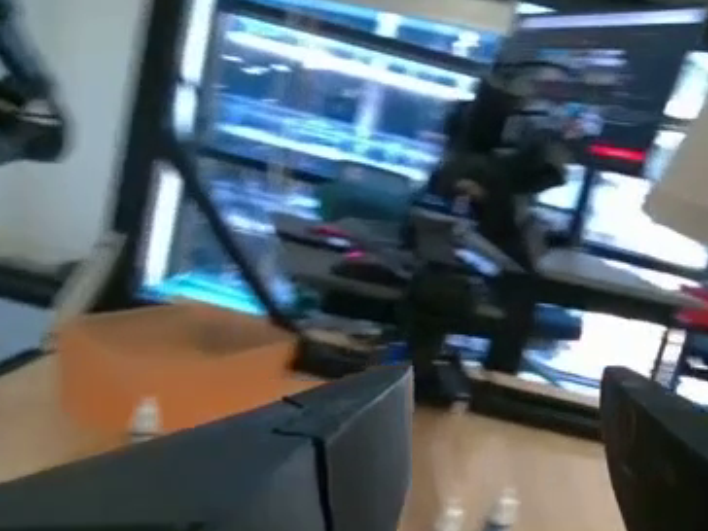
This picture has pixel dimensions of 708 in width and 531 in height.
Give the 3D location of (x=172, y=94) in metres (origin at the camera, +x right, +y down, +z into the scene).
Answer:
(-0.190, -0.183, 0.715)

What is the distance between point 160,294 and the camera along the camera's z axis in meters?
0.802

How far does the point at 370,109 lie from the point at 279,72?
52.8 centimetres

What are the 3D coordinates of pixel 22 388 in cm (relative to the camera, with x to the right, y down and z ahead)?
(-27.5, 10.4, 57.6)

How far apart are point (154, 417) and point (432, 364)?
0.337 m

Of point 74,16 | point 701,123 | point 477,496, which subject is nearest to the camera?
point 701,123

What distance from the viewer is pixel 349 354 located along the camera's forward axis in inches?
30.59

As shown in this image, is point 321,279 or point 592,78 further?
point 592,78

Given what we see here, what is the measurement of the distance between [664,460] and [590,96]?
122.6 centimetres

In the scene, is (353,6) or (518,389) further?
(353,6)

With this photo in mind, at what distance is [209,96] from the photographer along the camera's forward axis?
142.38 inches

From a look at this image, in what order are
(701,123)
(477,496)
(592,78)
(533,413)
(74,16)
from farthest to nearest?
(74,16)
(592,78)
(533,413)
(477,496)
(701,123)

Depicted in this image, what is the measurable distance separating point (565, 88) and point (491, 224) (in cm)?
74.5

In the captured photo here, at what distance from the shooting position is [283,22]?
135.91 inches

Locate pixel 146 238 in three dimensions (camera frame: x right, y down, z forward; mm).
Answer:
(-227, -30, 753)

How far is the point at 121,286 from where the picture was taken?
756 millimetres

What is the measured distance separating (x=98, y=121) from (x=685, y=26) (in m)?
2.954

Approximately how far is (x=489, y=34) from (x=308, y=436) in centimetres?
348.8

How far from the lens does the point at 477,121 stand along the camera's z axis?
2.165 ft

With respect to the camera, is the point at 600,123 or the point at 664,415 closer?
the point at 664,415

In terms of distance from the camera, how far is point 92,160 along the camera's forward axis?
11.149ft

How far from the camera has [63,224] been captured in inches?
138.05

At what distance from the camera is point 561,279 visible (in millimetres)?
1058
